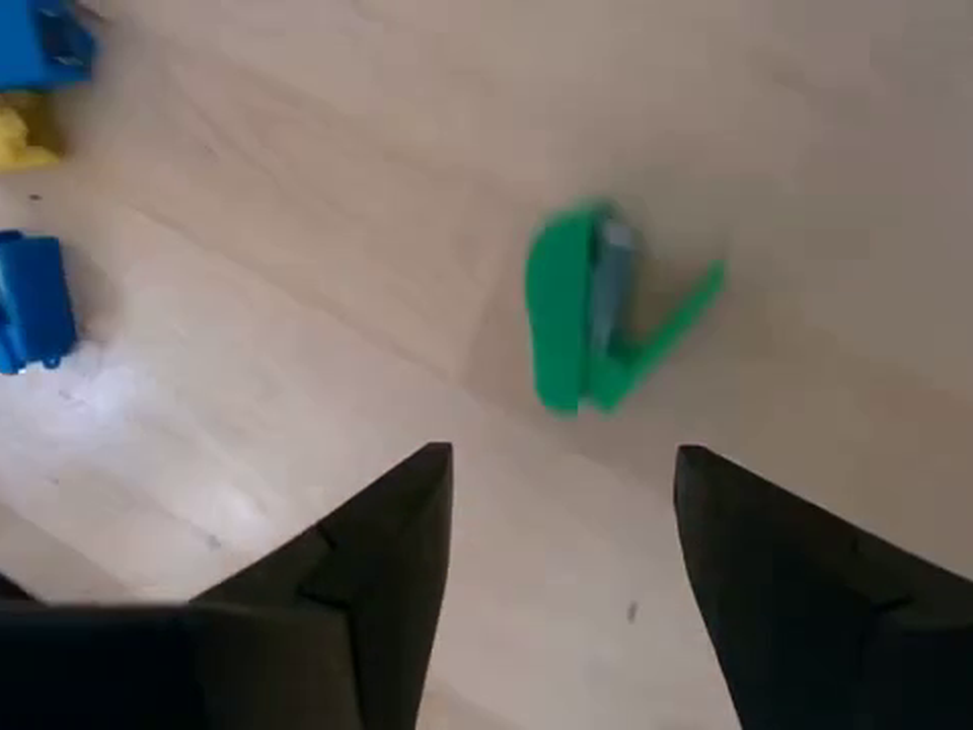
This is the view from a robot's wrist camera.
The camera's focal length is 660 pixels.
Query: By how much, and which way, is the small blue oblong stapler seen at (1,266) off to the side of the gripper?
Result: left by 14.6 cm
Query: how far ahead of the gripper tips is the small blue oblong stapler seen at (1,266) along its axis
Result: about 7.5 cm
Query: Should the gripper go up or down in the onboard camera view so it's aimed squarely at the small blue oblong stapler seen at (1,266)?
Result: up
